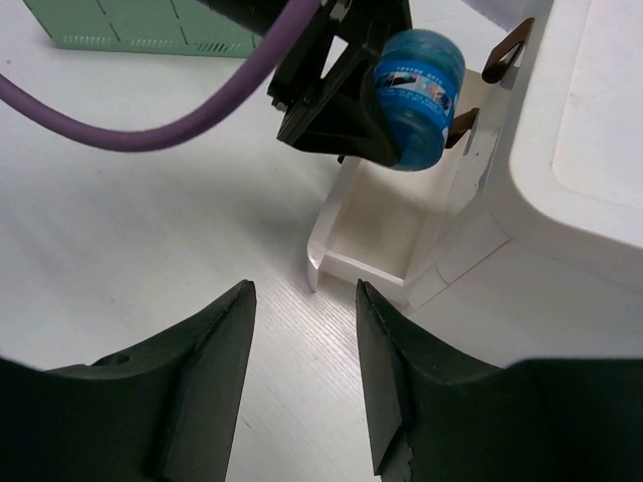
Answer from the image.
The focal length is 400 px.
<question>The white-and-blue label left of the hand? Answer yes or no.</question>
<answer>no</answer>
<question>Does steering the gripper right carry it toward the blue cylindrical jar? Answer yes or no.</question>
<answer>yes</answer>
